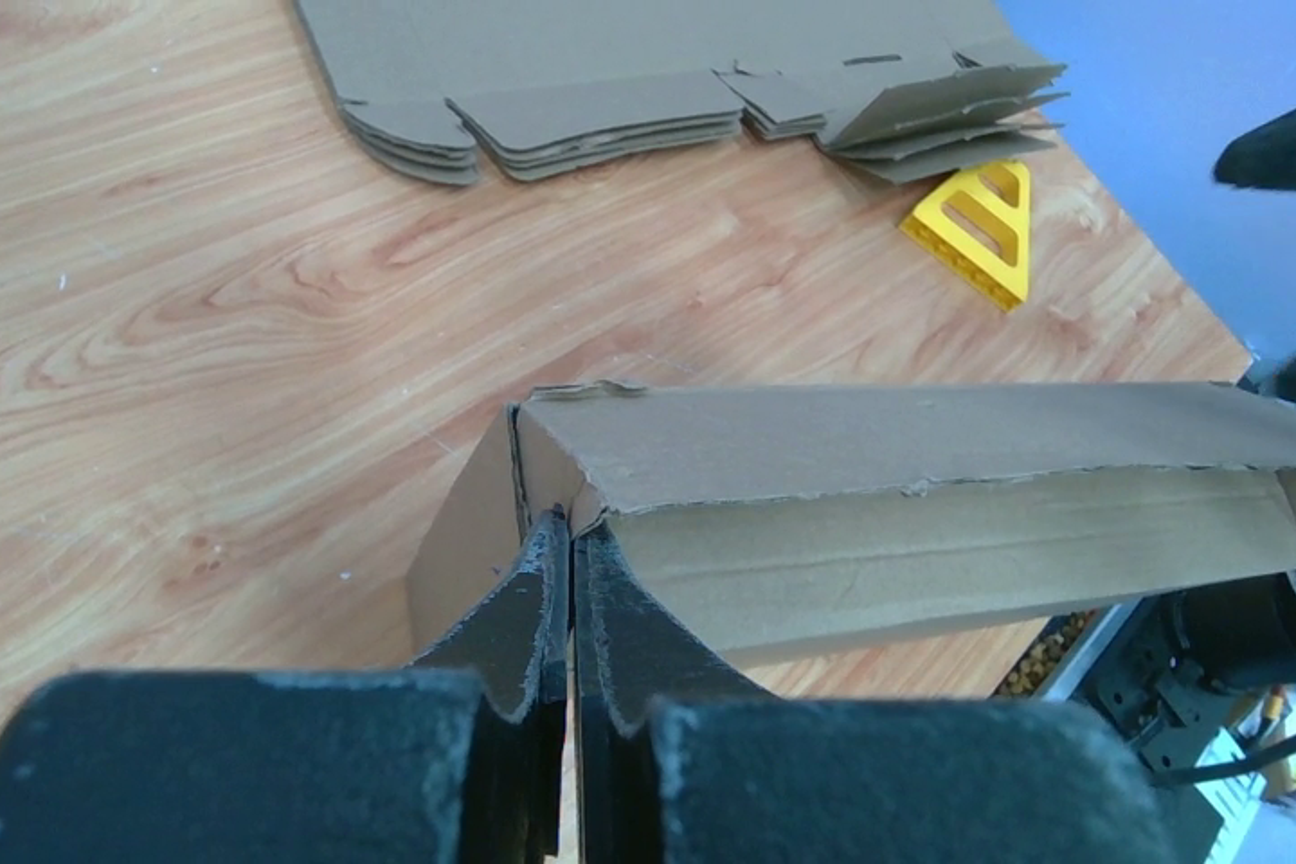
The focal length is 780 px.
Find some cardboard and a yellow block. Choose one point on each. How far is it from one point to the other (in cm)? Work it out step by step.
Cardboard: at (839, 517), depth ~ 19.2 cm
Yellow block: at (983, 198), depth ~ 53.2 cm
Offset across the image ~ 28.3 cm
Depth offset = 53.2 - 19.2 = 34.0 cm
Straight-line distance = sqrt(offset across the image**2 + depth offset**2) = sqrt(28.3**2 + 34.0**2) = 44.2 cm
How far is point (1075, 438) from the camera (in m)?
0.190
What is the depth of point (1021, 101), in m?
0.525
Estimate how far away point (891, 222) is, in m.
0.516
